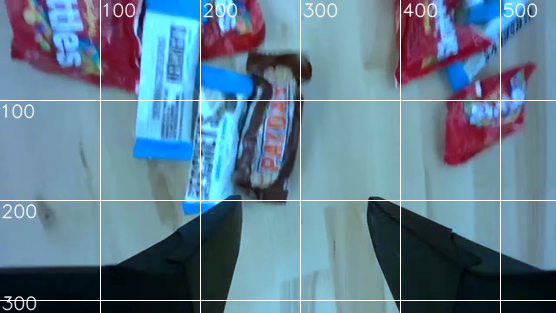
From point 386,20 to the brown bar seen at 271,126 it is 0.115 meters.
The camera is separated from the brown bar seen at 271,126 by 0.166 meters.
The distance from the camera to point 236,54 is 0.177 meters.
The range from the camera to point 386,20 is 0.196 meters.
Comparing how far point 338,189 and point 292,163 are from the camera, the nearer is point 292,163.
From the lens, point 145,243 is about 0.183 meters away.
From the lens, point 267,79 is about 0.165 meters away.
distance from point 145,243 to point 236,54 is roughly 0.136 meters
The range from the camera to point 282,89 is 0.165 meters.
